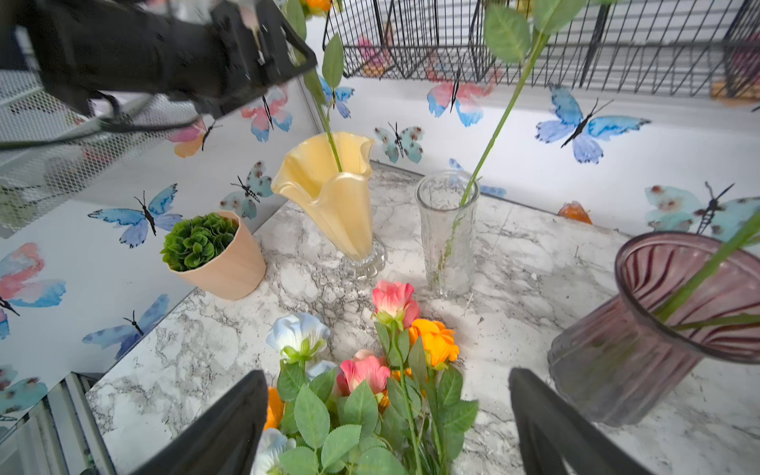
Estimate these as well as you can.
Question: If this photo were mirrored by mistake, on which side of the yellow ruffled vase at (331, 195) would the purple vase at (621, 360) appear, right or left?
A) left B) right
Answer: A

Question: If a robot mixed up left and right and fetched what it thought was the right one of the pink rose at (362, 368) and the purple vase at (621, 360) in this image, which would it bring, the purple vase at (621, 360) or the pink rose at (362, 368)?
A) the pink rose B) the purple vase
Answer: A

